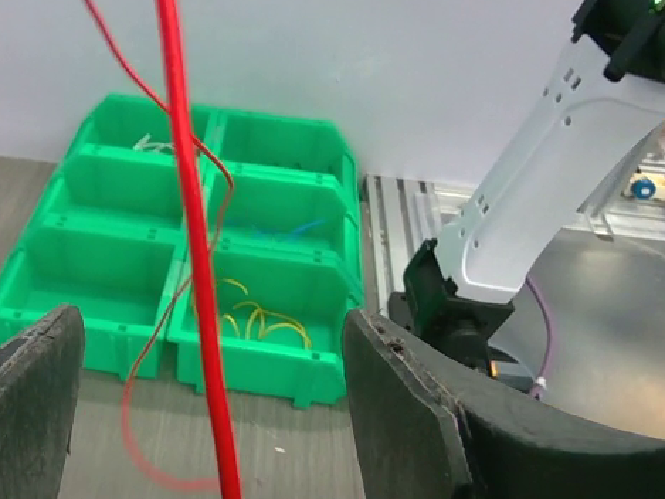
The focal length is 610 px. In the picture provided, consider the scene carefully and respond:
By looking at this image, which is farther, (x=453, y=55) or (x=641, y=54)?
(x=453, y=55)

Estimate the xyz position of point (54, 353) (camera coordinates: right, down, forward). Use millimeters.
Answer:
(-54, 20, 113)

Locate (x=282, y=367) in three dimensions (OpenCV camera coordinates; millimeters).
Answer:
(-43, 100, 521)

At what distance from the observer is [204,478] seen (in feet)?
1.627

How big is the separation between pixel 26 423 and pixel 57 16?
698 millimetres

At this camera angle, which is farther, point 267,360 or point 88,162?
point 88,162

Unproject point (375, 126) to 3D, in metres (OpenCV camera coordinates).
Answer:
(0.051, -0.155, 0.790)

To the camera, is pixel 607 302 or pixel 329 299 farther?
pixel 607 302

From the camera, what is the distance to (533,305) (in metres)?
0.719

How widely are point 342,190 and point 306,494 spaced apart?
0.325 metres

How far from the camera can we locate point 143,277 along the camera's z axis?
59.4 cm

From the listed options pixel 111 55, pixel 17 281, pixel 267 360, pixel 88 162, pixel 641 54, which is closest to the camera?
pixel 641 54

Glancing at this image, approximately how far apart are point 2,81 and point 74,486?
20.43 inches

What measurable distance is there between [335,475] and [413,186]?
0.431m

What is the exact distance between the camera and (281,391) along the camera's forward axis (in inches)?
21.76

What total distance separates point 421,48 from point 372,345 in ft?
2.142

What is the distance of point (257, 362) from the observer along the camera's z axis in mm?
518

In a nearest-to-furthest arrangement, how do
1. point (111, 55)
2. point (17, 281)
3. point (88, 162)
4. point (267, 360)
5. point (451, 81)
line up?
point (267, 360), point (17, 281), point (88, 162), point (111, 55), point (451, 81)

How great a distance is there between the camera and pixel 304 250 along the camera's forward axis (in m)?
0.597

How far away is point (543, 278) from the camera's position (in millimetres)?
755

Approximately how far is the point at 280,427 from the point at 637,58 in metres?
0.383

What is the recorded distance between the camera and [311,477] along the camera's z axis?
518 millimetres

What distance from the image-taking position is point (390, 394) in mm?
113
